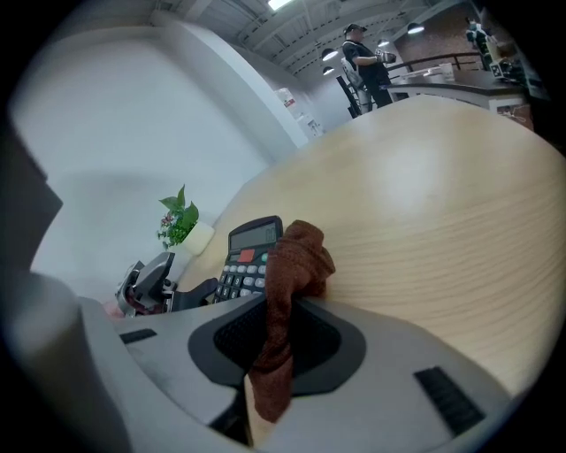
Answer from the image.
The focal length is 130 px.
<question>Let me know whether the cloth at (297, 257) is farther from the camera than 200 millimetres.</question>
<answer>no</answer>
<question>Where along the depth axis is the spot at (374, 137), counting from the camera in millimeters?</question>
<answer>232 millimetres</answer>
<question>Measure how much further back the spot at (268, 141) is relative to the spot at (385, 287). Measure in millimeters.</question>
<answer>964 millimetres</answer>
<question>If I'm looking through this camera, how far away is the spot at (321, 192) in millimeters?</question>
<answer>220 millimetres</answer>
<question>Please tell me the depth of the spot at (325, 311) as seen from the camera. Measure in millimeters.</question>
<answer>70 millimetres</answer>
